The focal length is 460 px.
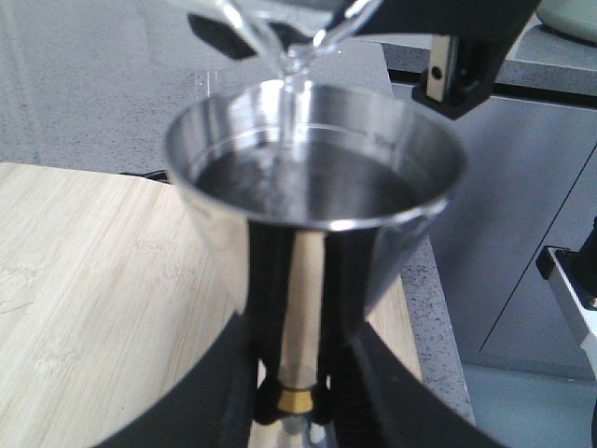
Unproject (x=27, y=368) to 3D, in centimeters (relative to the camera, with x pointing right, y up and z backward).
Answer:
(-12.1, -7.2, -20.6)

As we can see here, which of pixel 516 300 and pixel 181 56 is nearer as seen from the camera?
pixel 181 56

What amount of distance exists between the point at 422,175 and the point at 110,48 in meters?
0.58

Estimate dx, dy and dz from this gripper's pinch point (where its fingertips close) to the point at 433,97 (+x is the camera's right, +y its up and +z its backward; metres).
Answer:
(0.044, 0.068, -0.035)

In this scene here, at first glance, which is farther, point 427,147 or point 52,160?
point 52,160

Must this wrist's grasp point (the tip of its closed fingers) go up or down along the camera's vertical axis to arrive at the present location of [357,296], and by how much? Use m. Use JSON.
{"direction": "up", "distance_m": 0.019}

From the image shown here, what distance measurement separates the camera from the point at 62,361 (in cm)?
21.0

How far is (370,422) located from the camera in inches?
2.74

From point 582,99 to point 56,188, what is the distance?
77.7 centimetres

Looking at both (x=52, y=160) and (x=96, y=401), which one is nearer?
(x=96, y=401)

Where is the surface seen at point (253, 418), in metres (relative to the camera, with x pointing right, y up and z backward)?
(-0.009, -0.044, -0.096)

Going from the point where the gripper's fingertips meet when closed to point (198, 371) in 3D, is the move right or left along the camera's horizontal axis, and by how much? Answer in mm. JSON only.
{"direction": "left", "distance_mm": 17}

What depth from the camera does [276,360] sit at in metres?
0.09

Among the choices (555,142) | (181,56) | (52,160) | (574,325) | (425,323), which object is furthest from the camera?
(555,142)

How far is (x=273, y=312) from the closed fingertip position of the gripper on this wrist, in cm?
4.6

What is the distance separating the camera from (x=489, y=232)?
3.031 ft

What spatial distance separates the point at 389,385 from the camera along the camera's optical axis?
79 millimetres

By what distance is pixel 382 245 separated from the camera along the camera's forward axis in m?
0.06

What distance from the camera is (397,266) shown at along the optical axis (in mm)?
75

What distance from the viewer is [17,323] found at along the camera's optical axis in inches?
8.81

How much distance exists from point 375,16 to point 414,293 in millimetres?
226

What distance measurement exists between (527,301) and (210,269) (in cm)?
96.7

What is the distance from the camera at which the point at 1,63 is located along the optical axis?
1.638ft

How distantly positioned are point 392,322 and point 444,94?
14.1 cm

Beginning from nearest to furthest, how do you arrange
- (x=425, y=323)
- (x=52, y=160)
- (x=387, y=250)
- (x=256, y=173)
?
(x=387, y=250) < (x=256, y=173) < (x=425, y=323) < (x=52, y=160)

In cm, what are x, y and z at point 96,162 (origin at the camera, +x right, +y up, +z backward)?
(-16.2, 3.4, -37.0)

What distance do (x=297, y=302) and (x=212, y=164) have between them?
0.03 meters
